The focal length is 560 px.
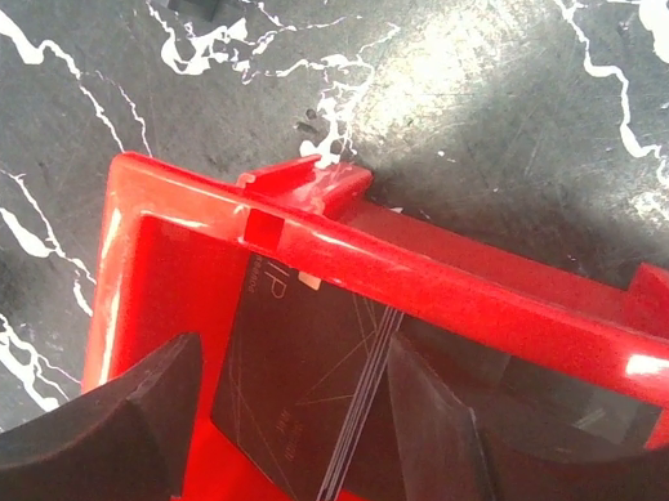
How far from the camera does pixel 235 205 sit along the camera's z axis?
106 millimetres

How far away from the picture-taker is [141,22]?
0.599 ft

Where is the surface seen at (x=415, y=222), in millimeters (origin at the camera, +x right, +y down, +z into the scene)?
(24, -8, 173)

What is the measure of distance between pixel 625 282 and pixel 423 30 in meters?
0.093

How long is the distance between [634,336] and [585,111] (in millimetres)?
84

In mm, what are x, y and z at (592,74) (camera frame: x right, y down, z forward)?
(69, -47, 155)

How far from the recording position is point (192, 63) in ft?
0.596

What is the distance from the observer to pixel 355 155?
6.90 inches

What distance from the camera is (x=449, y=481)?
89 millimetres

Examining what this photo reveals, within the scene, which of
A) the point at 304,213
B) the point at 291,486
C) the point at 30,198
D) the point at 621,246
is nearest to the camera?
the point at 304,213

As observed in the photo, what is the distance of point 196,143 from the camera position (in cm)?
18.8

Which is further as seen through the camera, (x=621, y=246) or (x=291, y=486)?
(x=291, y=486)

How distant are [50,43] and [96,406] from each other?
15.5 centimetres

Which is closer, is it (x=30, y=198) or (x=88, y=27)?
(x=88, y=27)

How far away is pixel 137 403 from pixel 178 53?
0.425 feet

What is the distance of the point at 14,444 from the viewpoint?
0.072 meters

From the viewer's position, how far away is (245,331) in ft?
0.596

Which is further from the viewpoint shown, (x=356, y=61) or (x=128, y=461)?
(x=356, y=61)

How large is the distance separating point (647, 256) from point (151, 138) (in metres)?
0.160

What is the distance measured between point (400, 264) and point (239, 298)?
0.089 metres

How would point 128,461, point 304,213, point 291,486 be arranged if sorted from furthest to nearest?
point 291,486
point 304,213
point 128,461

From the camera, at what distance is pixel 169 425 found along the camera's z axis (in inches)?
4.34

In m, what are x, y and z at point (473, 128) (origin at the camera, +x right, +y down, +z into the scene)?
(0.040, -0.035, 0.165)
